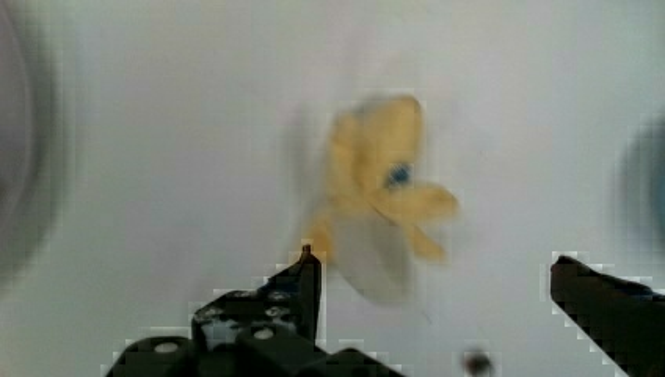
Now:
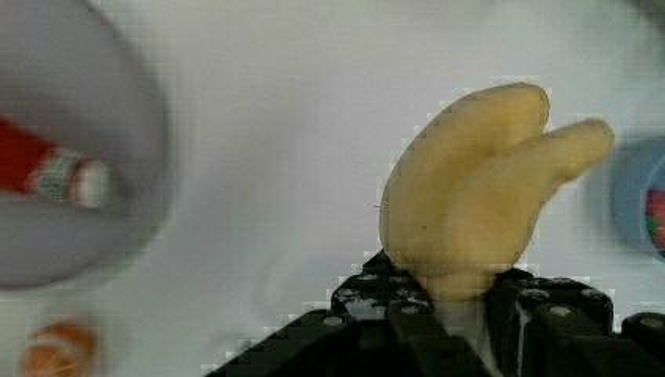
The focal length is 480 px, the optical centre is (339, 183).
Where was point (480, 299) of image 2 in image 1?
moved
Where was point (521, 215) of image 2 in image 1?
moved
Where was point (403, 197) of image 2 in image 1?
moved
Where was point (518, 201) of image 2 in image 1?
moved
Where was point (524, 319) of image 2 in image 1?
on the gripper
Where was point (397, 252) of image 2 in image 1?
moved
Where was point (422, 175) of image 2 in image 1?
moved
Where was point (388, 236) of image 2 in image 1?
moved
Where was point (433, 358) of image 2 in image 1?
on the gripper
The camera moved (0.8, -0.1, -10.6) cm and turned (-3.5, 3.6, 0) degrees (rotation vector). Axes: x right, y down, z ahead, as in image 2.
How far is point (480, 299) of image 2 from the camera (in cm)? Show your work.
In image 1: it moved, so can't triangulate
Depth ≈ 14.1 cm
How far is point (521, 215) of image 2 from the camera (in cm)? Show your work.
In image 1: it moved, so can't triangulate
Depth ≈ 14.0 cm
